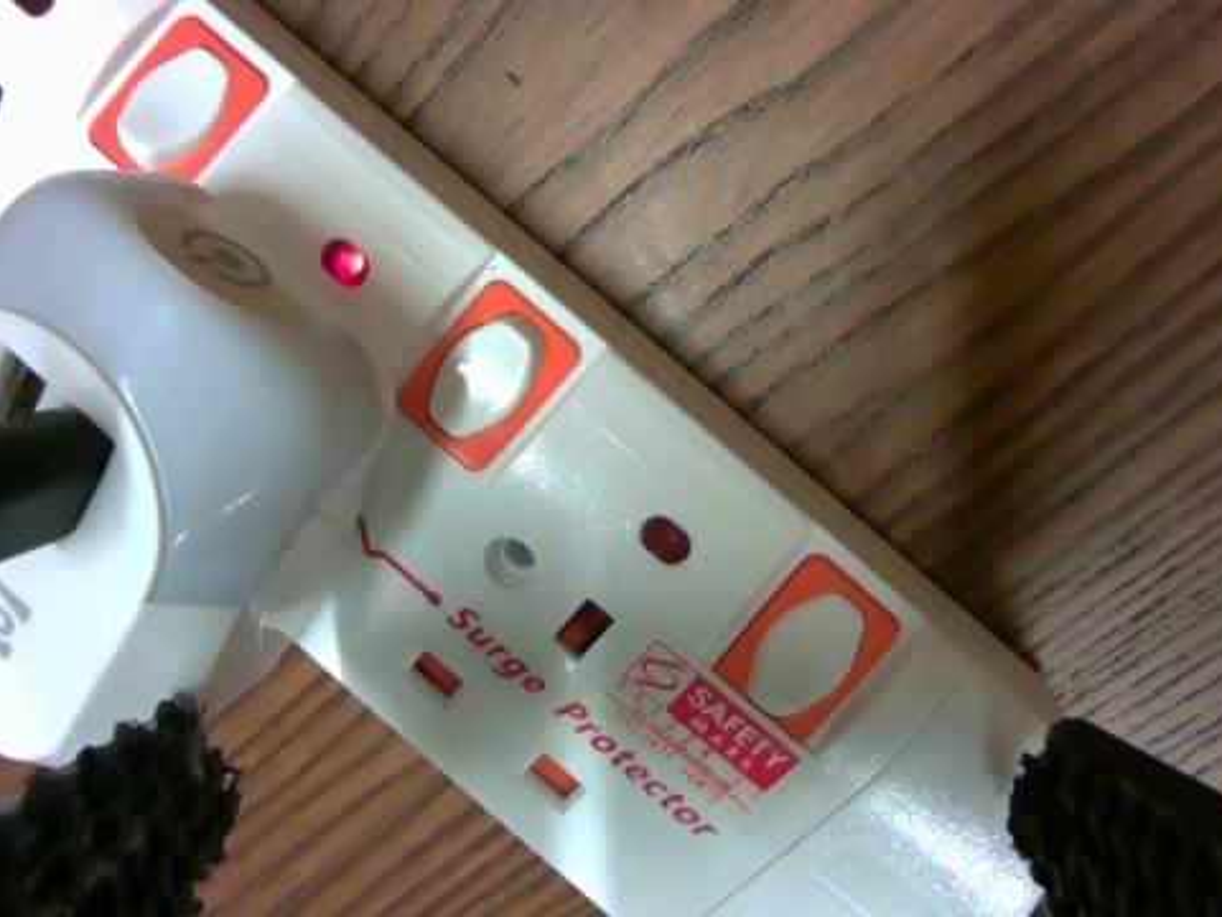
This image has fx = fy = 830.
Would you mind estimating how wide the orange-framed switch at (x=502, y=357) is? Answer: about 0.022m
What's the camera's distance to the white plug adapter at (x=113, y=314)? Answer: about 0.078m
